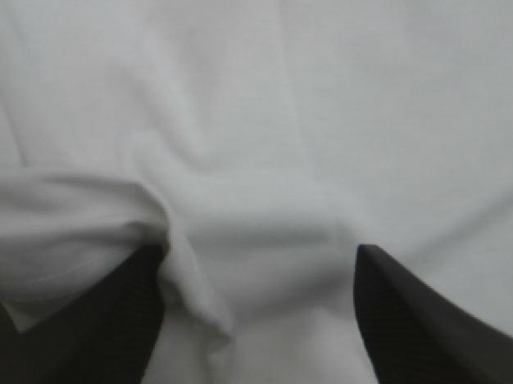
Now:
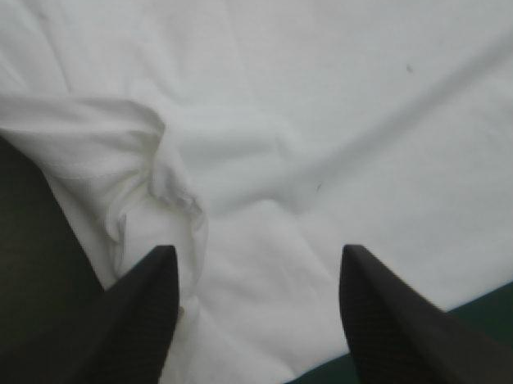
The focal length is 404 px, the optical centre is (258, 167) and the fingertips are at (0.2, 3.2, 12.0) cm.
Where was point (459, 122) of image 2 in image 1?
out of view
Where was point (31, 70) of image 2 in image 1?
out of view
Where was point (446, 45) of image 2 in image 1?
out of view
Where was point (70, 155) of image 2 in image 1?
[32, 267]
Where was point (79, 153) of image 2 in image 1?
[47, 262]
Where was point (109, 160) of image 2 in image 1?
[91, 265]
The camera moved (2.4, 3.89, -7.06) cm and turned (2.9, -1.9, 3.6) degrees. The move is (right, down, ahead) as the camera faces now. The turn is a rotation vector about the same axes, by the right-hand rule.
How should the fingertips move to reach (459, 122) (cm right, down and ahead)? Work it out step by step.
Same point in image 1: out of view, so can't triangulate
Depth by eye ≈ 22.8 cm
Right of the camera = (x - centre x) * depth / focal length = (459 - 258) * 22.8 / 404 = 11.3 cm
Down from the camera = (y - centre y) * depth / focal length = (122 - 167) * 22.8 / 404 = -2.5 cm
Offset = (right, down, depth) - fingertips = (11.3, -2.5, 22.8) - (0.2, 3.2, 12.0) = (11.1, -5.7, 10.8) cm
Would the fingertips close on that exact spot? no
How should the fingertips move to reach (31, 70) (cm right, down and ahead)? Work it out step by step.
Same point in image 1: out of view, so can't triangulate
Depth by eye ≈ 17.6 cm
Right of the camera = (x - centre x) * depth / focal length = (31 - 258) * 17.6 / 404 = -9.9 cm
Down from the camera = (y - centre y) * depth / focal length = (70 - 167) * 17.6 / 404 = -4.2 cm
Offset = (right, down, depth) - fingertips = (-9.9, -4.2, 17.6) - (0.2, 3.2, 12.0) = (-10.1, -7.4, 5.6) cm
Would the fingertips close on that exact spot? no
